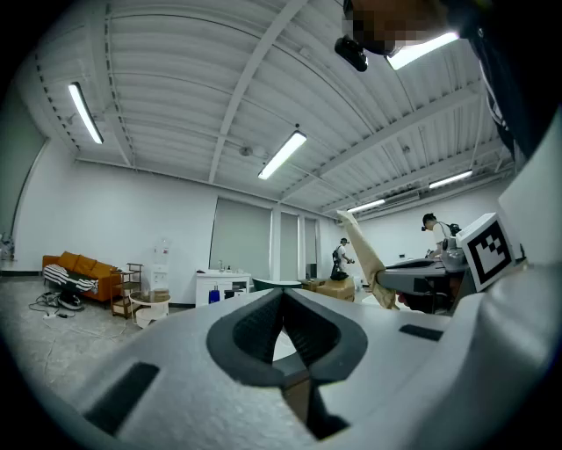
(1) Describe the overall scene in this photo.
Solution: A wide fisheye view shows a large room with white walls, a pale ribbed ceiling and several long lights, with dark gripper jaws in the foreground. An orange sofa with a black-and-white striped cloth is on the left, next to some small wooden furniture. A few people are on the right, one of them very close to the camera at the top.
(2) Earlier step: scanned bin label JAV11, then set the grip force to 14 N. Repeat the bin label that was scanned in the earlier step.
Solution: JAV11
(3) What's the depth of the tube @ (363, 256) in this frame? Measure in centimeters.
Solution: 19 centimetres
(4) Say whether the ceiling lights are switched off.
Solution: No, they are on.
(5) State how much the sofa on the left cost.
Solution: I can't tell its price from the photo.
